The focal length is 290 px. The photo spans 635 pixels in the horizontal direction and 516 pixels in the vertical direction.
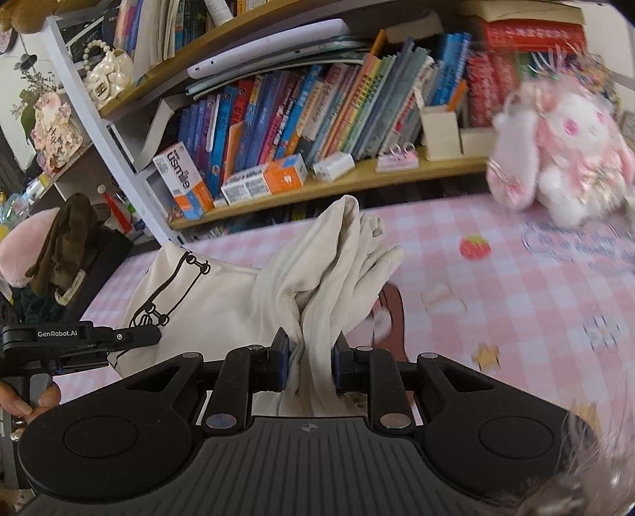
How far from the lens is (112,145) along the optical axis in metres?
0.437

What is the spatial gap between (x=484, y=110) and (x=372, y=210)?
0.237 m

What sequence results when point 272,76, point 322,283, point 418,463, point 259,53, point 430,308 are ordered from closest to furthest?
point 418,463
point 322,283
point 430,308
point 259,53
point 272,76

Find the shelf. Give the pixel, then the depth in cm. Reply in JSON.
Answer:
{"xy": [357, 181], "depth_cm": 41.9}

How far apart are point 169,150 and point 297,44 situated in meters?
0.288

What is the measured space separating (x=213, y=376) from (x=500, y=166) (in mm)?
368

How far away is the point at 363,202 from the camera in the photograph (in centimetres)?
44.6

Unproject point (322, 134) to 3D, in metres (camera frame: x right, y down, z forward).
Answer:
(0.025, -0.210, 0.451)

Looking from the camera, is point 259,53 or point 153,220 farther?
point 153,220

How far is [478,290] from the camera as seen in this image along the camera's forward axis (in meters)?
0.251

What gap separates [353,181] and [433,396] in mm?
389

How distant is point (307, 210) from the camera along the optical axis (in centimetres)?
47.9

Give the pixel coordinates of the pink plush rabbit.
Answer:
[564,151]

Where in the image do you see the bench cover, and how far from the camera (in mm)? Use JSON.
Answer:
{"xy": [516, 286], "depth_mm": 234}

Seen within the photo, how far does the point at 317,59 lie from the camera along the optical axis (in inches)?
12.77

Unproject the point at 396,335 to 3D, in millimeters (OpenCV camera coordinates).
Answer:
(81, 65, 253)

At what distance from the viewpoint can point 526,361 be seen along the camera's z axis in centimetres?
18.1

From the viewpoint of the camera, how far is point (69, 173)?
0.601 m

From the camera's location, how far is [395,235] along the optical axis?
1.168 feet

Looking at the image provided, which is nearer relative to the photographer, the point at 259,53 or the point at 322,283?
the point at 322,283

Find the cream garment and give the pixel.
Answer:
(222, 294)
